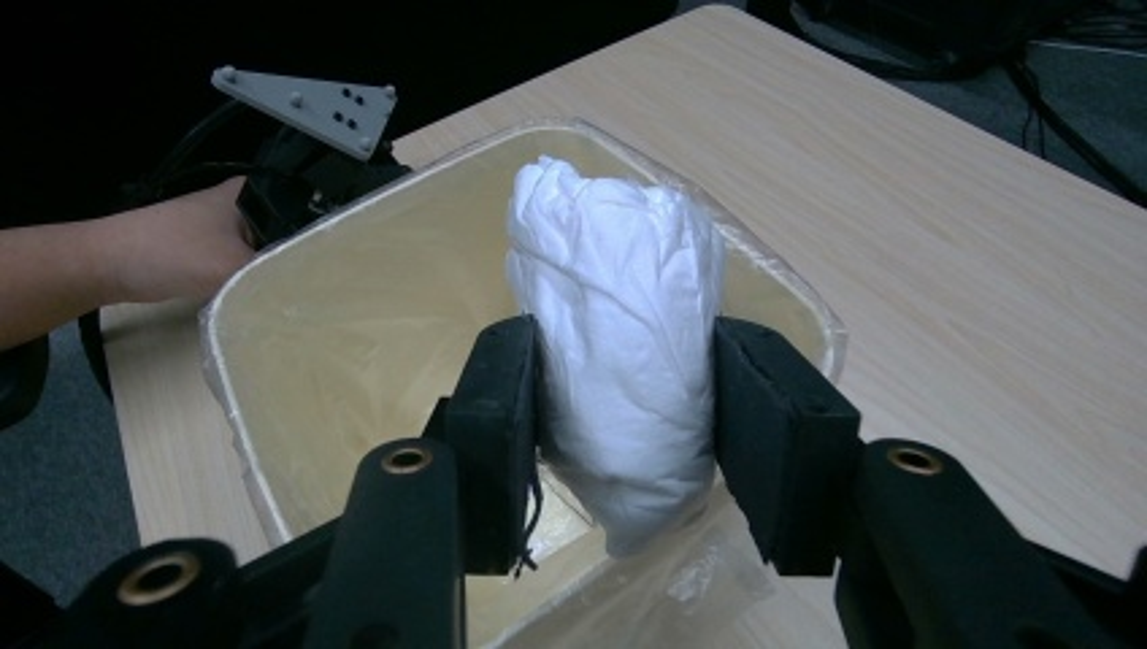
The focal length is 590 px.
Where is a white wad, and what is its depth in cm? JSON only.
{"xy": [615, 325], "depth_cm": 9.4}
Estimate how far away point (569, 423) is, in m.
0.095
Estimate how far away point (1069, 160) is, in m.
1.345
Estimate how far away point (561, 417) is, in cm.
9.6
